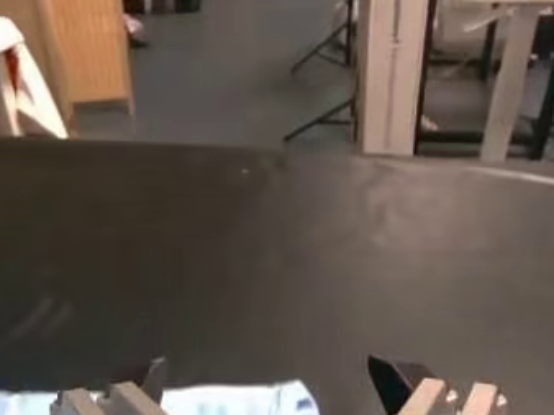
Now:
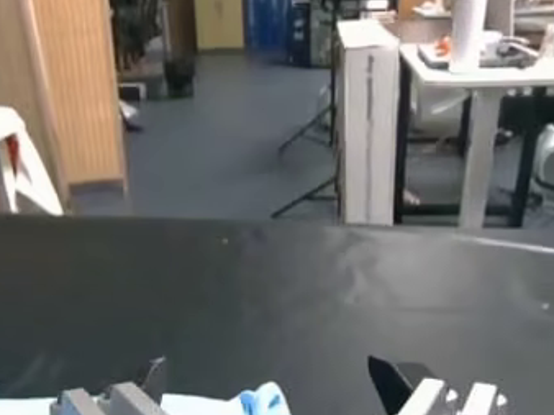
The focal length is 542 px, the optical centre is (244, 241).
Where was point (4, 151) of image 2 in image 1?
[2, 67]
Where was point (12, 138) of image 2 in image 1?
[11, 52]
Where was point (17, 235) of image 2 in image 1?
[15, 162]
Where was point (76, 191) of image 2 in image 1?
[80, 110]
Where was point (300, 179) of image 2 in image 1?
[313, 102]
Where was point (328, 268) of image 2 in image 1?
[358, 204]
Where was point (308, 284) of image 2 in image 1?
[337, 222]
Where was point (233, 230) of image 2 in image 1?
[253, 159]
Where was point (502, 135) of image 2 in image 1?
[530, 58]
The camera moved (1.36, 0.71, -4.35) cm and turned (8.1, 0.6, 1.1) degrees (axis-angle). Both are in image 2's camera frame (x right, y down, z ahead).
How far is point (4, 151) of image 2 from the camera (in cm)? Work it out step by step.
In image 1: (2, 67)
Lens distortion: small
Without the rotation = (2, 67) rotated by (-8.1, -0.6, -1.1) degrees = (1, 152)
Parallax in x = 1 - 4 = -3 px, too small to triangulate
Depth by eye ≈ 125.4 cm
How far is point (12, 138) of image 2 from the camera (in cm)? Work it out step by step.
In image 1: (11, 52)
Lens distortion: small
Without the rotation = (11, 52) rotated by (-8.1, -0.6, -1.1) degrees = (10, 138)
Parallax in x = 10 - 12 = -2 px, too small to triangulate
Depth by eye ≈ 125.5 cm
